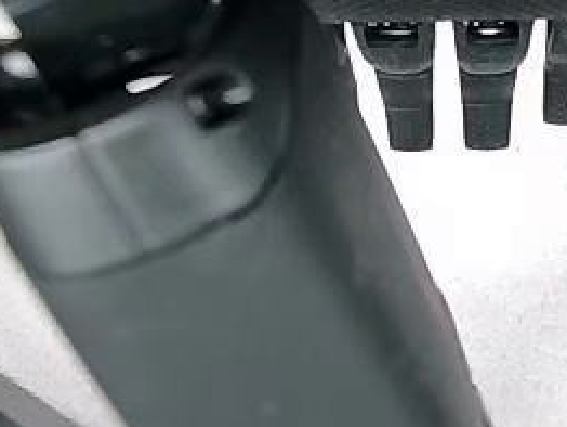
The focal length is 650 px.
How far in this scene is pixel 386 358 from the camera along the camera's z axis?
0.222ft

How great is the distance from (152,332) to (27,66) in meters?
0.03

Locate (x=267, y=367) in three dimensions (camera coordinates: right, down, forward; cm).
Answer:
(-0.1, 1.5, 6.5)

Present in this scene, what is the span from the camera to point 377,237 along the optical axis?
6.7 cm

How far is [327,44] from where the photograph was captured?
0.07 m

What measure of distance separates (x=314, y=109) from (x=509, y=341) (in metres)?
0.54

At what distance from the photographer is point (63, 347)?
0.70 m

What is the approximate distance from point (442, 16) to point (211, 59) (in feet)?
0.12

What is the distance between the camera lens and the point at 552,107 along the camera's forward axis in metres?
0.15

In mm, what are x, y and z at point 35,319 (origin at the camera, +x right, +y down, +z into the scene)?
(-239, 105, 712)

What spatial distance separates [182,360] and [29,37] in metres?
0.03

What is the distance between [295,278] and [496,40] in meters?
0.08

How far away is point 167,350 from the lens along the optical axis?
0.210 ft

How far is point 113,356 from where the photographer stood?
0.07 metres

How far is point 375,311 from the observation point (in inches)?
2.60

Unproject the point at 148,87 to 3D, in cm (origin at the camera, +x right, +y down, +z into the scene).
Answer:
(-1.1, -1.0, 5.6)

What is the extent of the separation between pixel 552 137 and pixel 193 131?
0.53 meters

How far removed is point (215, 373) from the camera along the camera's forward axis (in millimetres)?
65
